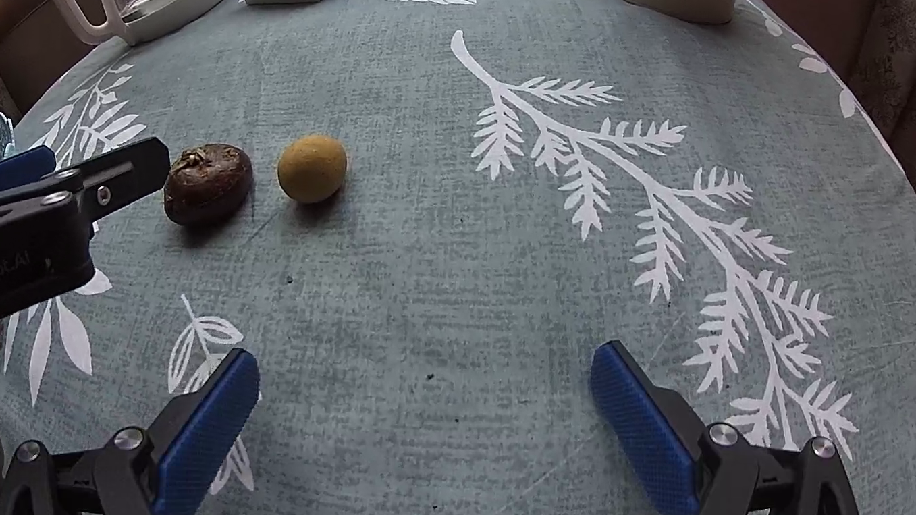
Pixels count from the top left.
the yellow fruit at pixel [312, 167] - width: 0.028 meters.
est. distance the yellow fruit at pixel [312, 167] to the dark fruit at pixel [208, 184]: 0.047 meters.
